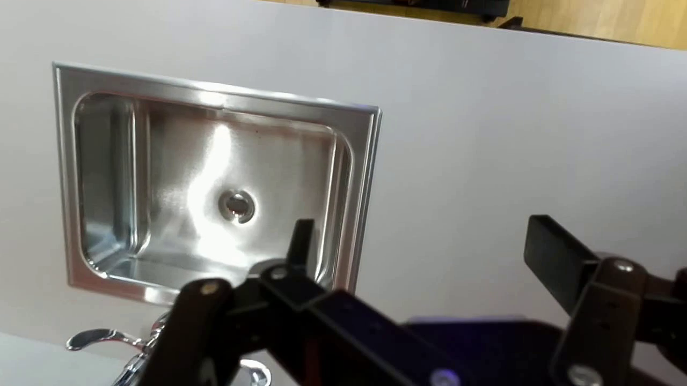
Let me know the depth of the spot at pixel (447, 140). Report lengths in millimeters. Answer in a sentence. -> Seen from the camera, the spot at pixel (447, 140) lies at a depth of 512 millimeters.
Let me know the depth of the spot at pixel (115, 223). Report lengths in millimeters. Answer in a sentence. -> Seen from the camera, the spot at pixel (115, 223) lies at a depth of 705 millimeters.
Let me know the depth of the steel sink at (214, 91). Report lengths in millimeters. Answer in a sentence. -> Seen from the camera, the steel sink at (214, 91) lies at a depth of 539 millimeters.
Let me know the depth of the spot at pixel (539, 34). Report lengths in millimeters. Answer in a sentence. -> Seen from the camera, the spot at pixel (539, 34) lies at a depth of 467 millimeters.
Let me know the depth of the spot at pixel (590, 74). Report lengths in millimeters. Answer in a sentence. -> Seen from the camera, the spot at pixel (590, 74) lies at a depth of 468 millimeters.
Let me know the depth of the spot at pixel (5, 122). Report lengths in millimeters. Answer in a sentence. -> Seen from the camera, the spot at pixel (5, 122) lies at a depth of 604 millimeters.
